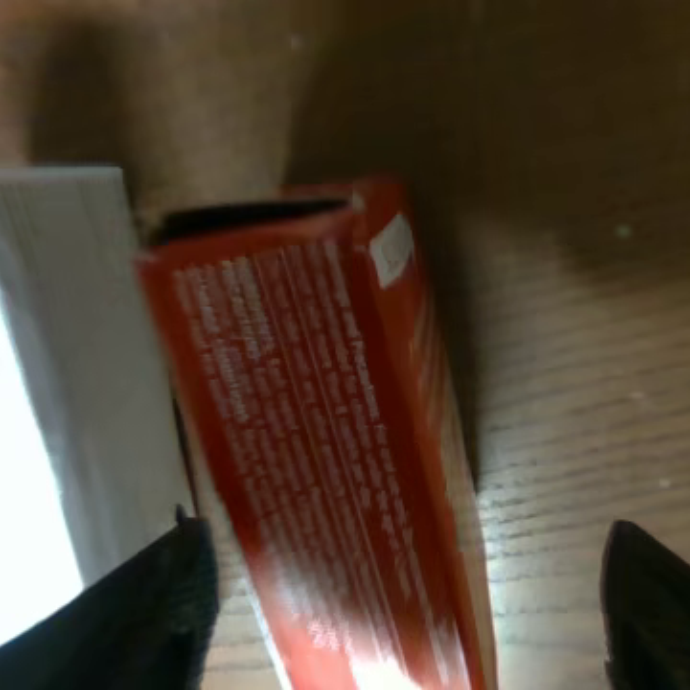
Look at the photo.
> In 3D, how far are the fingertips from the red box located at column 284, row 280?
a. 73 mm
b. 106 mm
c. 51 mm
c. 51 mm
